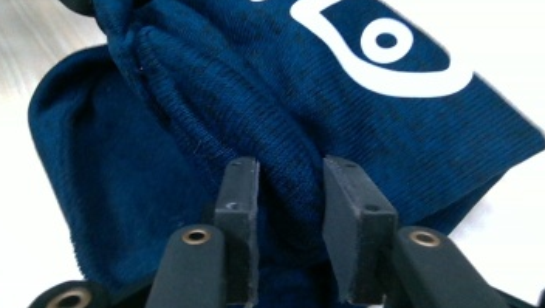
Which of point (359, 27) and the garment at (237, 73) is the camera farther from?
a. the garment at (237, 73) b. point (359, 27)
b. point (359, 27)
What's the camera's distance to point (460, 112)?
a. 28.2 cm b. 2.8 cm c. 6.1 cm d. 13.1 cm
d. 13.1 cm
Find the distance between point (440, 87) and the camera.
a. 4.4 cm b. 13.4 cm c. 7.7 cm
b. 13.4 cm
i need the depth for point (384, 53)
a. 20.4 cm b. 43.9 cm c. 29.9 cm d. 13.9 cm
d. 13.9 cm
